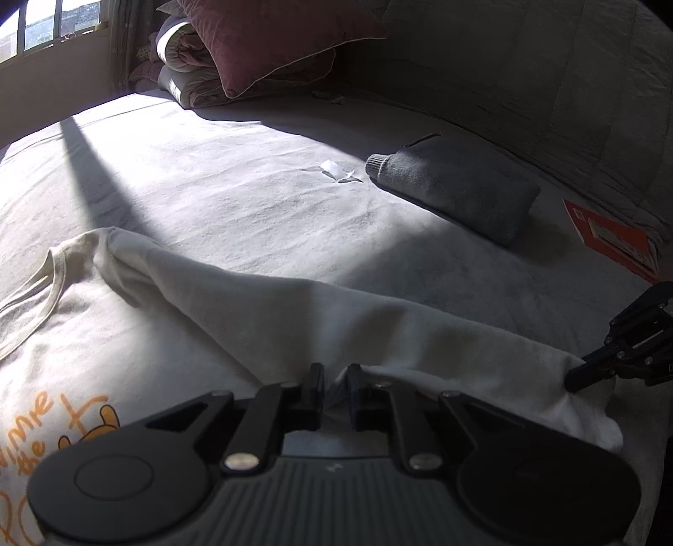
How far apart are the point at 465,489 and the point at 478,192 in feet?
1.112

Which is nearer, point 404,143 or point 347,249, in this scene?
point 347,249

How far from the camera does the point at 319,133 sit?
49.4 cm

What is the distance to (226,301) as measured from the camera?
0.578ft

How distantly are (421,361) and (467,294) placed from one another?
0.328 ft

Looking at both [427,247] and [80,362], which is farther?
[427,247]

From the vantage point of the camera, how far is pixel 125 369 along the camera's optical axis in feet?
0.507

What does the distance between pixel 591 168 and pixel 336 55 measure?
31.38 inches

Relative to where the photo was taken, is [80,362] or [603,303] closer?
[80,362]

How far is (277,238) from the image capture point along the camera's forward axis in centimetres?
26.9

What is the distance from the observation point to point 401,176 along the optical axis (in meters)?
0.358

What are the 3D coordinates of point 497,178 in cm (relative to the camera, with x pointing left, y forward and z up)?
(-20.8, 34.4, 15.0)

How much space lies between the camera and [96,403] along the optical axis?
0.442ft

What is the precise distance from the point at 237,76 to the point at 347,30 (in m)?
0.270

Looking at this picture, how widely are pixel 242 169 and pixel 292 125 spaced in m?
0.219

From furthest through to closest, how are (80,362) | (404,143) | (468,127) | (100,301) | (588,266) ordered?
(468,127)
(404,143)
(588,266)
(100,301)
(80,362)

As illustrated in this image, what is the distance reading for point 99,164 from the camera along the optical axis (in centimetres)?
37.2

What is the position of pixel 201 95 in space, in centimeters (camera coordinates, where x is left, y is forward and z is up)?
(33.7, 62.7, 50.8)

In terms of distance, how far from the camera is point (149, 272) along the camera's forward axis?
186 mm

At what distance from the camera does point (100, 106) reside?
773mm

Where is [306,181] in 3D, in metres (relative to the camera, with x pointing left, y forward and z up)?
(0.033, 0.353, 0.135)

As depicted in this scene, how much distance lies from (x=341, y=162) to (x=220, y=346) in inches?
13.00

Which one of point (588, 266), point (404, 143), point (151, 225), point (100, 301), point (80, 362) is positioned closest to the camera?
point (80, 362)
